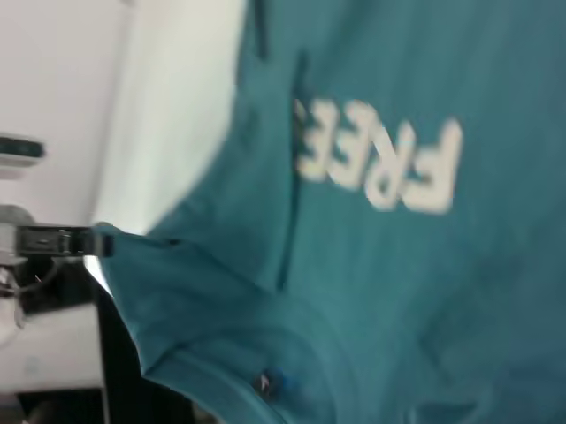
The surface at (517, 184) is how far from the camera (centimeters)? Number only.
26.1
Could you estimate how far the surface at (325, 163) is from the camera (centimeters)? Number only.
38.2
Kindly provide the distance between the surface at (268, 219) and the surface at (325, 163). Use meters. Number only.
0.072
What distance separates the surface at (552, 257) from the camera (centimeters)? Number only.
24.3
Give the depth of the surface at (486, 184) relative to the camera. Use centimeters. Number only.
27.4
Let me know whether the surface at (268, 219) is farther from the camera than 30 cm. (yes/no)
yes
